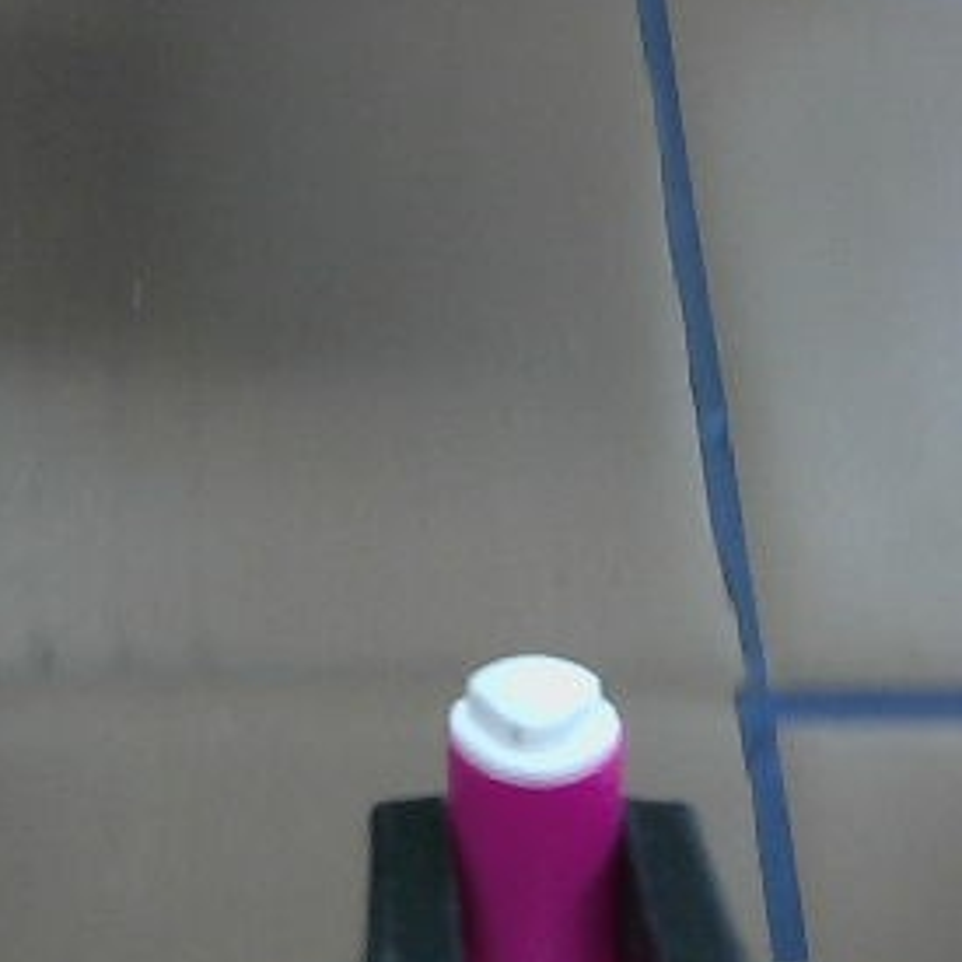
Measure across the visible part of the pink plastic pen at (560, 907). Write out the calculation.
Real size: about 1.3 cm
Edges: (467, 907), (617, 907)
Size in the image = 617 - 467 = 150 px
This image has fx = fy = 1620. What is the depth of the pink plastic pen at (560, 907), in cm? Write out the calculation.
Depth = focal length * real size / size in the image = 1620 * 1.3 / 150 = 14.0 cm
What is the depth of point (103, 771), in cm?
38.3
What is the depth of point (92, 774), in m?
0.382
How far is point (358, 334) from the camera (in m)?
0.447
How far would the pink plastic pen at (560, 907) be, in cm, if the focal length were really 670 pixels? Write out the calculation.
Depth = focal length * real size / size in the image = 670 * 1.3 / 150 = 5.8 cm
